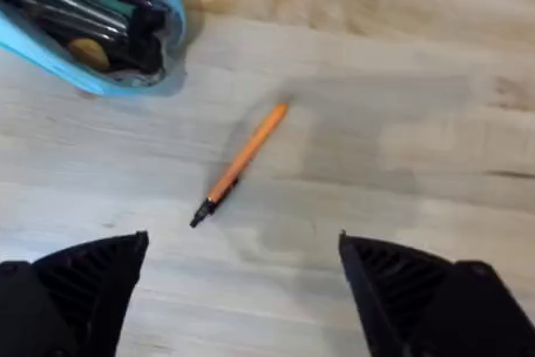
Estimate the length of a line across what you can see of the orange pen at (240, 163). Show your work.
Real span ≈ 14.3 cm
Endpoints: (195, 227), (283, 104)
Span in pixels = √((283 - 195)² + (227 - 104)²) = 151 px
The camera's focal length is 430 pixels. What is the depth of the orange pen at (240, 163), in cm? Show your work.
Depth = focal length × real span / span in pixels = 430 × 14.3 / 151 = 40.7 cm
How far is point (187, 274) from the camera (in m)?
0.434
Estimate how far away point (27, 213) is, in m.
0.431
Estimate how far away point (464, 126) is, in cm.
39.2
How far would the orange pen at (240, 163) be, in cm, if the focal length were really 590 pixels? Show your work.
Depth = focal length × real span / span in pixels = 590 × 14.3 / 151 = 55.9 cm
